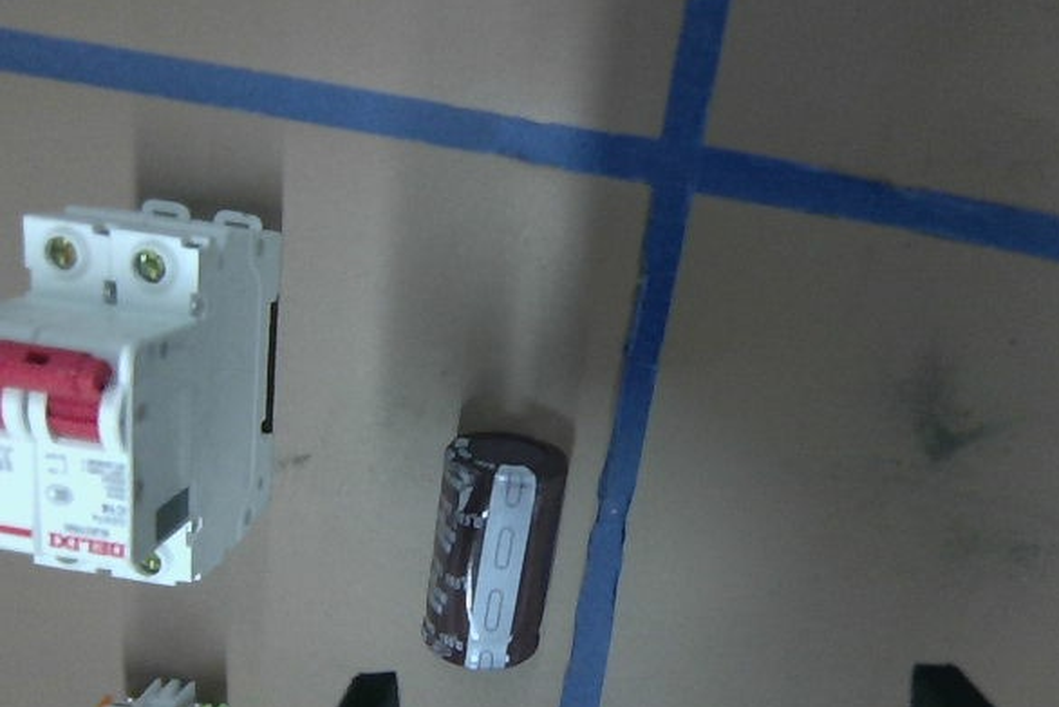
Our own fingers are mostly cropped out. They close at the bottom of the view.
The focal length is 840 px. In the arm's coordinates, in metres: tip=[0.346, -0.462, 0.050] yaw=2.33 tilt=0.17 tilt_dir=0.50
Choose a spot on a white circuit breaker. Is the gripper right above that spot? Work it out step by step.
White circuit breaker: at (136, 404)
Where the gripper would land: (640, 541)
Error right in the picture ≈ -0.091 m
Error up in the picture ≈ 0.057 m
Picture right, in the arm's axes = (cos(yaw), sin(yaw)) = (cos(2.33), sin(2.33)) = (-0.688, 0.725)
Picture up, in the arm's axes = (-sin(yaw), cos(yaw)) = (-0.725, -0.688)
Move = error right * picture right + error up * picture up = -0.091 * (-0.688, 0.725) + 0.057 * (-0.725, -0.688) = (0.021, -0.105) m
New position = tip + move = (0.346, -0.462) + (0.021, -0.105) = (0.367, -0.567) m
Length of the move = sqrt(0.021^2 + (-0.105)^2) = 0.107 m
Lined up (within 0.02 m)? 0.107 >= 0.02, so no
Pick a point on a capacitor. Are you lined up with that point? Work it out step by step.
Capacitor: at (490, 548)
Where the gripper would land: (640, 541)
Error right in the picture ≈ -0.035 m
Error up in the picture ≈ 0.013 m
Picture right, in the arm's axes = (cos(yaw), sin(yaw)) = (cos(2.33), sin(2.33)) = (-0.688, 0.725)
Picture up, in the arm's axes = (-sin(yaw), cos(yaw)) = (-0.725, -0.688)
Move = error right * picture right + error up * picture up = -0.035 * (-0.688, 0.725) + 0.013 * (-0.725, -0.688) = (0.015, -0.034) m
New position = tip + move = (0.346, -0.462) + (0.015, -0.034) = (0.361, -0.496) m
Length of the move = sqrt(0.015^2 + (-0.034)^2) = 0.037 m
Lined up (within 0.02 m)? 0.037 >= 0.02, so no
